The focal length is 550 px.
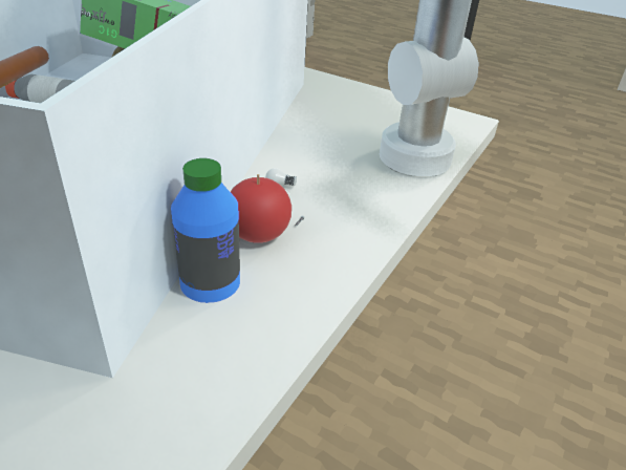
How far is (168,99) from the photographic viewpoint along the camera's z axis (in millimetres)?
416

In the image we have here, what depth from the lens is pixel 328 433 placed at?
4.008ft

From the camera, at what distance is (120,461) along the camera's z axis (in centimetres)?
36.4

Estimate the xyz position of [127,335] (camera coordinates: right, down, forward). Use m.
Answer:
(-0.145, 0.078, 0.425)

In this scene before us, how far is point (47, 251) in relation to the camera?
34.5cm

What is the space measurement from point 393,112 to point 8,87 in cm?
54.7

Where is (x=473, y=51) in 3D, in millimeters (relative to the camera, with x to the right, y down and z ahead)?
(180, -205, 612)

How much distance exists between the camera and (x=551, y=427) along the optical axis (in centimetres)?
127.0

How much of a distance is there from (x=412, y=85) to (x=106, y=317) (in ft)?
1.337

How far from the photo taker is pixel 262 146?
708 millimetres

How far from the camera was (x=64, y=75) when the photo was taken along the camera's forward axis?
2.797 ft

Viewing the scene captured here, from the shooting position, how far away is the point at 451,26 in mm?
575

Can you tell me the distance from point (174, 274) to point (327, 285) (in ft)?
0.462

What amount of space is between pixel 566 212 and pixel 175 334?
1837 mm

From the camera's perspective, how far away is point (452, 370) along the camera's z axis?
4.529 feet

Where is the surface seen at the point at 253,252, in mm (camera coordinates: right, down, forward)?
(-59, 17, 541)
